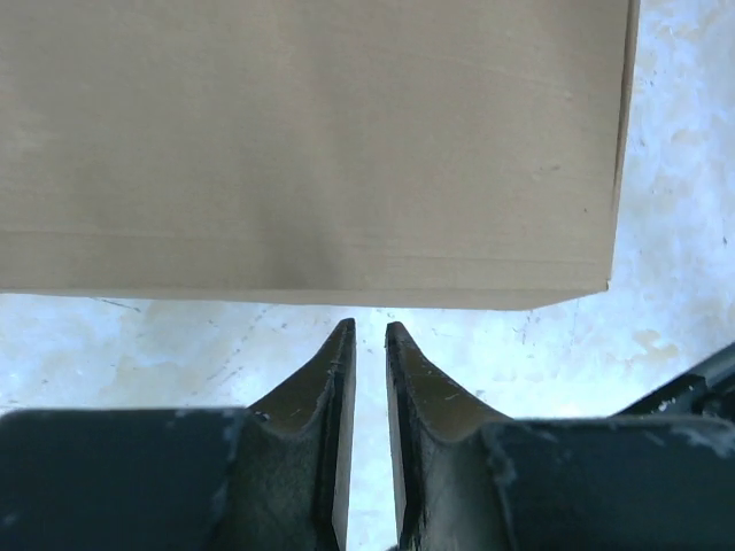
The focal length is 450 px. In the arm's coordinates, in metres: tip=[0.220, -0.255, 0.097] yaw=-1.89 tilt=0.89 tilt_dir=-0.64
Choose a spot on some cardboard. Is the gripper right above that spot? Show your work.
Cardboard: pixel (348, 152)
Where the gripper would land: (318, 308)
Error right in the picture: about -0.003 m
Error up in the picture: about 0.064 m
Picture right, in the arm's axes = (cos(yaw), sin(yaw)) = (cos(-1.89), sin(-1.89)) = (-0.314, -0.949)
Picture up, in the arm's axes = (-sin(yaw), cos(yaw)) = (0.949, -0.314)
Move = error right * picture right + error up * picture up = -0.003 * (-0.314, -0.949) + 0.064 * (0.949, -0.314) = (0.062, -0.017) m
Goal = tip + move = (0.220, -0.255) + (0.062, -0.017) = (0.282, -0.272) m
Distance to move = sqrt(0.062^2 + (-0.017)^2) = 0.064 m
Lined up (within 0.02 m)? 0.064 >= 0.02, so no
